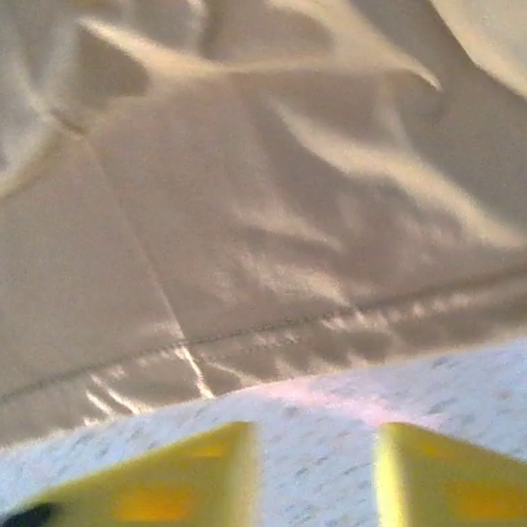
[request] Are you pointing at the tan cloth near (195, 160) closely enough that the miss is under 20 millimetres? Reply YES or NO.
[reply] NO.
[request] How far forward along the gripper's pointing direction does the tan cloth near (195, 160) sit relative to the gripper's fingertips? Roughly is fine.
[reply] 8 centimetres.
